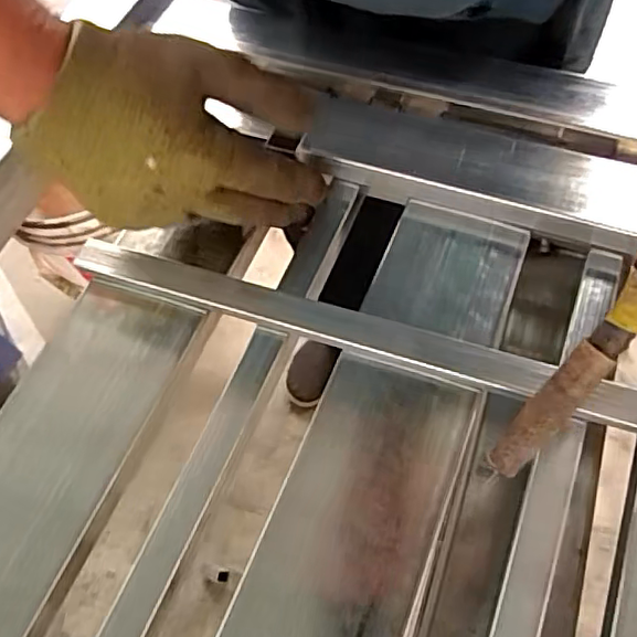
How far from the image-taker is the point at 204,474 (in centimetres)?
33.1

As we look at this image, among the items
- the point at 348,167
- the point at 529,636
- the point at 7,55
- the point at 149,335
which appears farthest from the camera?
the point at 348,167

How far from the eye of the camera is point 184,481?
0.330 meters

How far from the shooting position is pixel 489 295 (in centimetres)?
36.1

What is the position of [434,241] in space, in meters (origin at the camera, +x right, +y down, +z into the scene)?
(0.070, -0.047, 0.381)

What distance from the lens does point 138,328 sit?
373 mm

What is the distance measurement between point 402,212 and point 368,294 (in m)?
0.063

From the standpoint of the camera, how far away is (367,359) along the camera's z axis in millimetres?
351

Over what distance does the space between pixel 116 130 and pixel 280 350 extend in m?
0.140

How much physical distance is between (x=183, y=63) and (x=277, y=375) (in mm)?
168

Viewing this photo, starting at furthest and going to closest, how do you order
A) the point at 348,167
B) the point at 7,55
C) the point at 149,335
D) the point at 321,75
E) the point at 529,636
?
the point at 321,75 > the point at 348,167 > the point at 149,335 > the point at 7,55 > the point at 529,636

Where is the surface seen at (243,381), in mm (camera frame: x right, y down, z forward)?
(-40, 34, 352)

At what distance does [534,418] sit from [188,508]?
0.569 feet

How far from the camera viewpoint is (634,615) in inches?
10.71

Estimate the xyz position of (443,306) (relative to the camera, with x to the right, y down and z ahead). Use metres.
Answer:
(0.071, -0.007, 0.360)

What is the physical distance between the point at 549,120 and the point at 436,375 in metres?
0.201

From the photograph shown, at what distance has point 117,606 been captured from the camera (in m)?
0.303

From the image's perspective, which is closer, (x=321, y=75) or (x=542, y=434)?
(x=542, y=434)

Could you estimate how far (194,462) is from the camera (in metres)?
0.334

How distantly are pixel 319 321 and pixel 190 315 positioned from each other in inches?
2.95

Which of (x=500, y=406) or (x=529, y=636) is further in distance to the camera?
(x=500, y=406)

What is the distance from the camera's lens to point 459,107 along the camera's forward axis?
433 mm
